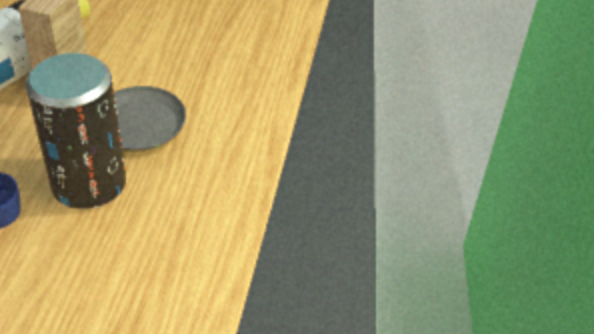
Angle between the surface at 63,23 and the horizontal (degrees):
90°
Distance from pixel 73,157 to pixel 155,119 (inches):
6 inches
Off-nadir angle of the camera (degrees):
46°
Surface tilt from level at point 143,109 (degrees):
2°
